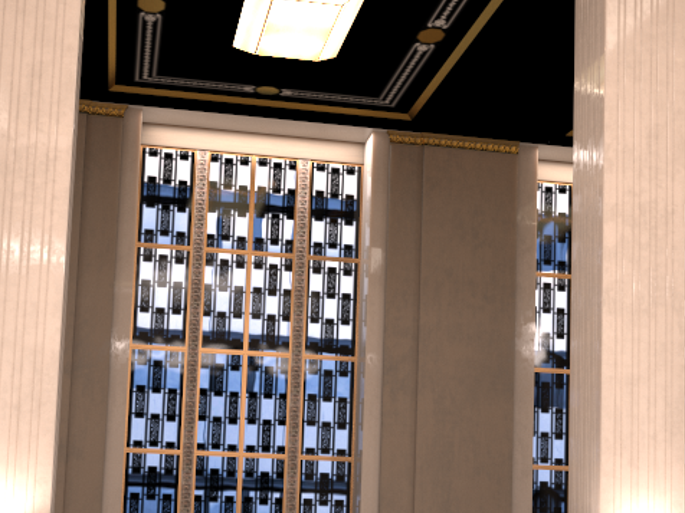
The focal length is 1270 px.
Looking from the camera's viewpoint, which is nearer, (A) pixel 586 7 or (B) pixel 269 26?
(A) pixel 586 7

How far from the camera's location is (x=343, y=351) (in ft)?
55.4

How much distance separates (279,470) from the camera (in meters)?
16.4

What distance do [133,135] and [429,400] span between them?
5.06 m

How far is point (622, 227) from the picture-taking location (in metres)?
9.97

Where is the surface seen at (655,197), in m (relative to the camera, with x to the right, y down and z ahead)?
(2.48, -0.46, 10.07)

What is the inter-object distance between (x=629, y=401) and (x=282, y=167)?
8.45 m

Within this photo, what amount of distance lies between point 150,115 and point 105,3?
346 centimetres

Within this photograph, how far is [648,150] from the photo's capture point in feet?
33.3

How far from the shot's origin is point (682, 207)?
10096mm

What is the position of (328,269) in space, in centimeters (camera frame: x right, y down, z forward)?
(-18, 18, 1708)

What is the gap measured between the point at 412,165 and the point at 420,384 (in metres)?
2.91

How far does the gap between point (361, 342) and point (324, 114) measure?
2997 millimetres

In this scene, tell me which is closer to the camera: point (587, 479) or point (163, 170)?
point (587, 479)

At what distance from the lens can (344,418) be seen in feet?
54.8

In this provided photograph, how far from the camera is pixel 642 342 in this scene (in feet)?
32.2

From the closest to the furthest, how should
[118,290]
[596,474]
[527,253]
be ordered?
[596,474], [118,290], [527,253]

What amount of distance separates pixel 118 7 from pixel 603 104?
5.84 metres

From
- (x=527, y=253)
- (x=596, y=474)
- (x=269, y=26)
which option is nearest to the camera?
(x=596, y=474)

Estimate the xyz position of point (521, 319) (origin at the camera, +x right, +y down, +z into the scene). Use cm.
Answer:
(239, 85, 1681)

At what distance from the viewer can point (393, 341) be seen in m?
16.4

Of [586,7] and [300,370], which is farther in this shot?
[300,370]

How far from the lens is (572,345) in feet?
34.1
